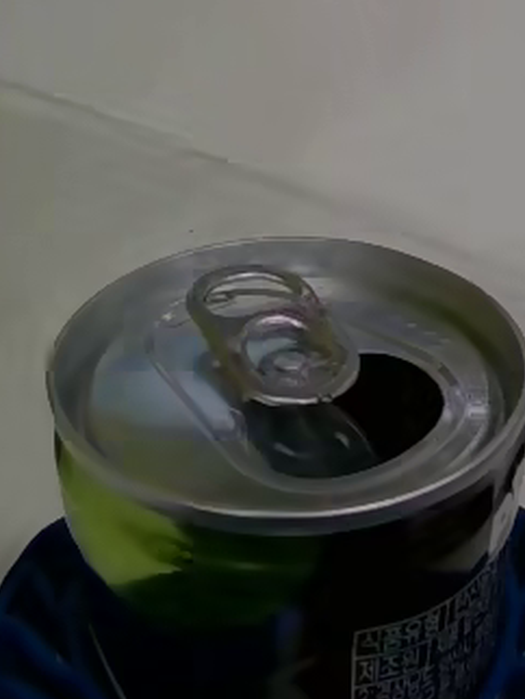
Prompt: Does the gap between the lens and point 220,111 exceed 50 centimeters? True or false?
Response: False.

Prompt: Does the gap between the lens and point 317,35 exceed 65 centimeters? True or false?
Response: False.

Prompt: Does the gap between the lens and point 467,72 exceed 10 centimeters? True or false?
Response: True.

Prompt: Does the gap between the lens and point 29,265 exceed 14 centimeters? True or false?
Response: True.

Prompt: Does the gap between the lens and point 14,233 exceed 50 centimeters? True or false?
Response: False.

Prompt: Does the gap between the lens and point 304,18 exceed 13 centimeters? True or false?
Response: True.

